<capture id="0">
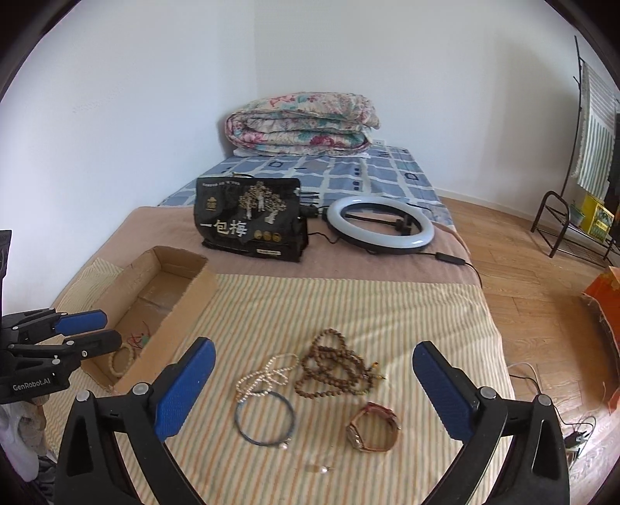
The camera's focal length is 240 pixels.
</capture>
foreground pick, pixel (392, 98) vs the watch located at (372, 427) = watch located at (372, 427)
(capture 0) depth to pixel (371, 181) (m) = 0.801
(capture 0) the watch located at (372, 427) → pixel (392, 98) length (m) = 1.648
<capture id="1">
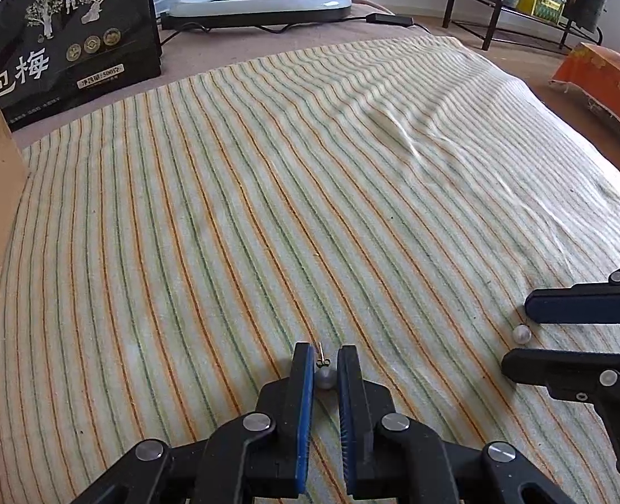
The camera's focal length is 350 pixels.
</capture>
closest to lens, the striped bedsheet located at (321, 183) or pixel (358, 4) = striped bedsheet located at (321, 183)
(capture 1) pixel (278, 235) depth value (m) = 0.157
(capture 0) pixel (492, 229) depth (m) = 1.204
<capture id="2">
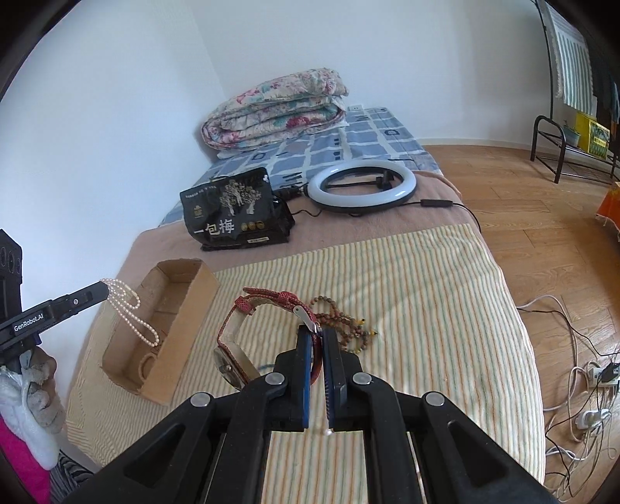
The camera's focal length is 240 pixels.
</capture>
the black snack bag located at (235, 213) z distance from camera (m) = 0.454
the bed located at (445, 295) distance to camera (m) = 0.293
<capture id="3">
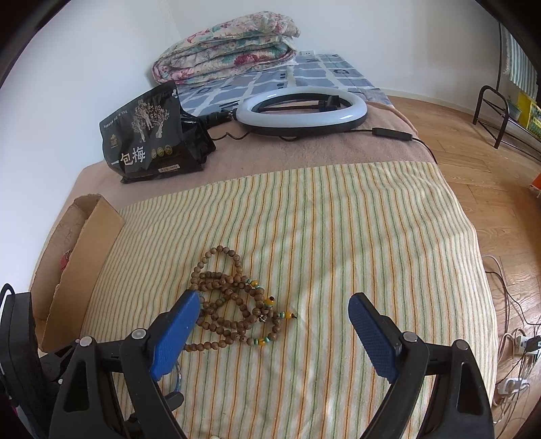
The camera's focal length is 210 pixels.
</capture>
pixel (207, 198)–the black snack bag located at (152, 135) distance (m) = 0.159
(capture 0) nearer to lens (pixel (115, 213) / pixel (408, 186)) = pixel (115, 213)
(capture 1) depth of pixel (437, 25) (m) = 1.508
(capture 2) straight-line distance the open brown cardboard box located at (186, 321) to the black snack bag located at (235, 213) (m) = 0.234
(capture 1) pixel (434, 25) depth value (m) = 1.507
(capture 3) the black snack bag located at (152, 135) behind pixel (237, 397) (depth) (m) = 0.142
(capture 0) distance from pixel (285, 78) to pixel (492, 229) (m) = 1.679
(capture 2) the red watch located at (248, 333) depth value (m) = 0.340
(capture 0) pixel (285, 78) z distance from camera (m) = 1.191
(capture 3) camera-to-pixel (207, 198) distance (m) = 0.260
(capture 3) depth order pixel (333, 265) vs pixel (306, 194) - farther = pixel (306, 194)
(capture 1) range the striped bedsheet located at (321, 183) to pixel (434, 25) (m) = 1.915
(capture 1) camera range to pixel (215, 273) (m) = 0.144
